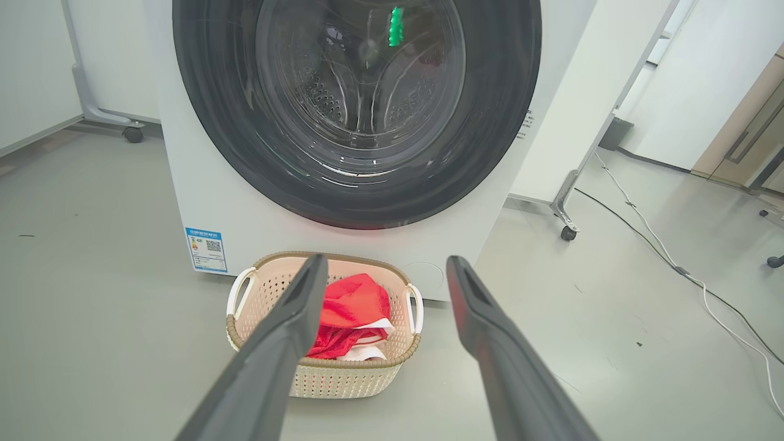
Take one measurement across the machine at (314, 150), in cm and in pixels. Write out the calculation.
Actual size: about 59.8 cm
Edge pixels: (166, 150), (527, 150)
Apparent size = 527 - 166 = 361 px
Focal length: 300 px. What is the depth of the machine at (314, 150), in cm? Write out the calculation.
Depth = focal length * actual size / apparent size = 300 * 59.8 / 361 = 49.7 cm
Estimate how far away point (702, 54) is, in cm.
224.9
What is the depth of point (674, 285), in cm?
101.0
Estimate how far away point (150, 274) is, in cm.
56.6
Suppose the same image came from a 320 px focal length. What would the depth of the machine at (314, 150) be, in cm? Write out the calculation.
Depth = focal length * actual size / apparent size = 320 * 59.8 / 361 = 53.0 cm
